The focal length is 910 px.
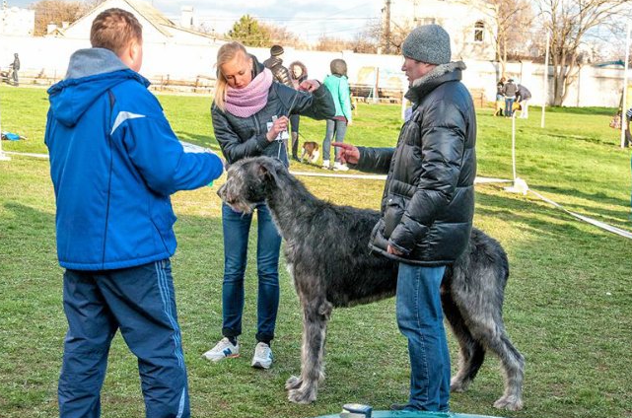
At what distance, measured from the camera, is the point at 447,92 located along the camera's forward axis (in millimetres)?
5101

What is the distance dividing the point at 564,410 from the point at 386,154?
212cm

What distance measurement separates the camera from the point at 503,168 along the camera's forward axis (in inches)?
918

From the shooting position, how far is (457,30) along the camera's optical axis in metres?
79.9

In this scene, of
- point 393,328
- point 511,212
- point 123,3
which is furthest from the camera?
point 123,3

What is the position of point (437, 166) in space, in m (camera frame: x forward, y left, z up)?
(5.02, -0.67, 0.24)

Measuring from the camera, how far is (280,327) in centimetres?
801

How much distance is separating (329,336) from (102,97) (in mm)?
3875

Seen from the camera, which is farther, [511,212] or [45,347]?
[511,212]

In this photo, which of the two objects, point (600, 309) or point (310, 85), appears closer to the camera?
point (310, 85)

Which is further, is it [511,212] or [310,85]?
[511,212]

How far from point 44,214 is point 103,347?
29.2 ft

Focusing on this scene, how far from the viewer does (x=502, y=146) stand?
86.7ft

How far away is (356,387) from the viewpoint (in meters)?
6.44

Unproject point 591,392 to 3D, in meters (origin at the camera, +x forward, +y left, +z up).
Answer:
(6.55, -1.97, -1.32)

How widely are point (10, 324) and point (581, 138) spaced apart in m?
27.9

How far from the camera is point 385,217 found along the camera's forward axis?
5429mm

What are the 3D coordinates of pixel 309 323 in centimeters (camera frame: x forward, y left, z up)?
(616, 5, -78)

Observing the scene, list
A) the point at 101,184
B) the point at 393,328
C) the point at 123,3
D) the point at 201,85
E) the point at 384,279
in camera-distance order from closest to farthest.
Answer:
the point at 101,184 → the point at 384,279 → the point at 393,328 → the point at 201,85 → the point at 123,3

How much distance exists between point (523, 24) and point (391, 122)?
45.5 meters

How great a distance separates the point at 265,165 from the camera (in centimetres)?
627

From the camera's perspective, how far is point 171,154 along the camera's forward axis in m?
4.49

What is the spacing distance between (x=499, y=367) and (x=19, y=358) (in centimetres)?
346
